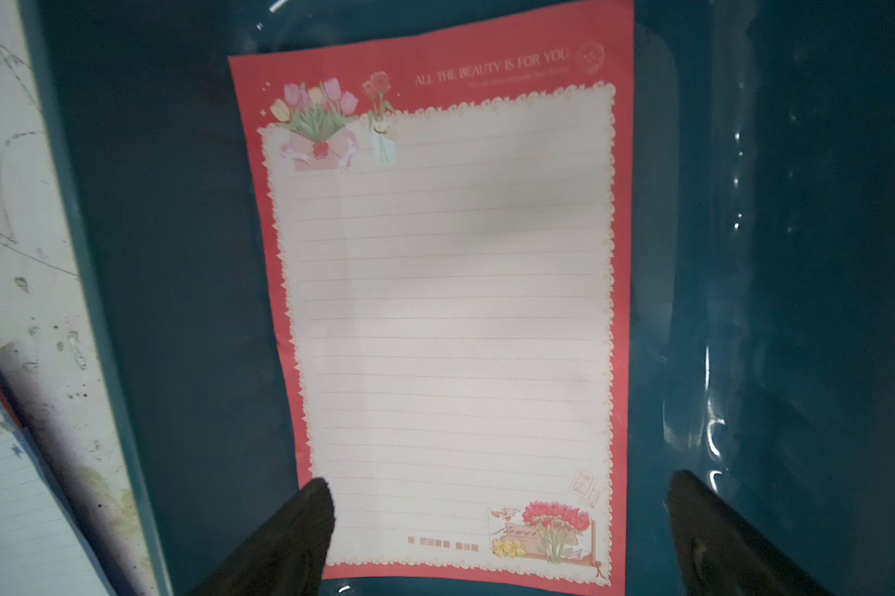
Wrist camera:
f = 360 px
**What's the left-right and up-down distance between where the gripper is pointing and the red-bordered sheet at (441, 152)? In m, please. Answer in a sentence.**
To face the red-bordered sheet head-on, the hand should translate 0.025 m left and 0.068 m up.

**The red-bordered sheet — how far ahead of the fingertips along the approach axis? In m, please. Answer in a sentence.**
Only counting the approach direction, the red-bordered sheet is forward of the fingertip plane by 0.100 m.

